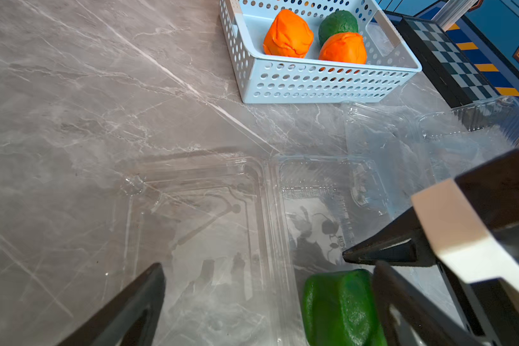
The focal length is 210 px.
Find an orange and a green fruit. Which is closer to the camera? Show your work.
Orange: at (288, 40), depth ≈ 31.3 cm
Green fruit: at (339, 23), depth ≈ 37.2 cm
Depths: 31.3 < 37.2
Closer: orange
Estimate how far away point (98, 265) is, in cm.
17.0
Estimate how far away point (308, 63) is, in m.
0.25
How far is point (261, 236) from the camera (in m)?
0.22
